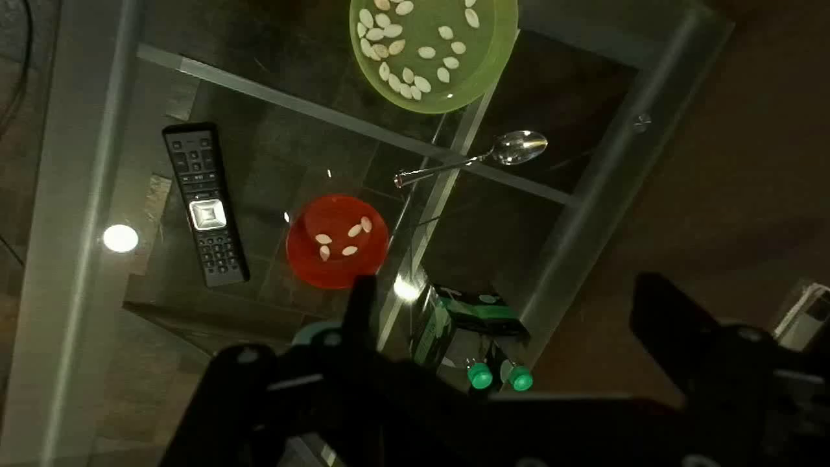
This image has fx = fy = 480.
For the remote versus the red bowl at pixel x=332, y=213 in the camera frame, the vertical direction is up.
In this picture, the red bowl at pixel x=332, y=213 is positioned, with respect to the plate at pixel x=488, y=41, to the left.
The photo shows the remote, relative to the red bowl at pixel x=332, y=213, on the left.
